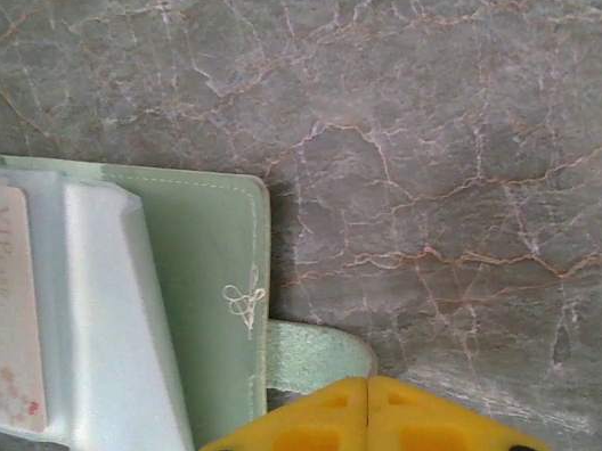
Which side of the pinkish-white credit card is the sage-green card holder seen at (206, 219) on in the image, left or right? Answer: Right
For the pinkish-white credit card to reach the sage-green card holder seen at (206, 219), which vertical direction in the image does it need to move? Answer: Up
